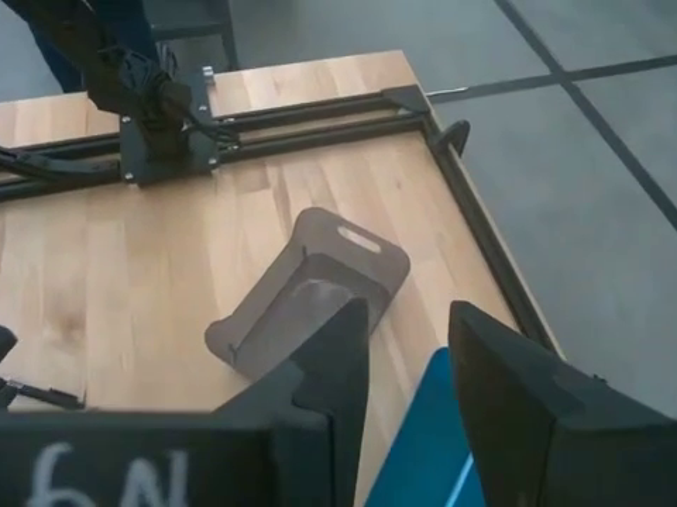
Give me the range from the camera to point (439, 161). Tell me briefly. Depth: 0.66 metres.
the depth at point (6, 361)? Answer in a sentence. It's roughly 0.50 metres from the lens.
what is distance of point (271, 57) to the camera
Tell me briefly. Close to 2.14 metres.
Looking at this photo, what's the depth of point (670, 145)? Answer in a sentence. It's about 1.98 metres away.
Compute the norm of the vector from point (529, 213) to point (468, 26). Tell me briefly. Best guess: 1.22 metres.
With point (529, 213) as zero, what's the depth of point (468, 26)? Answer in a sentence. My estimate is 0.61 metres.
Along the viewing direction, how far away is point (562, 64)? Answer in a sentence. I'd estimate 2.24 metres.
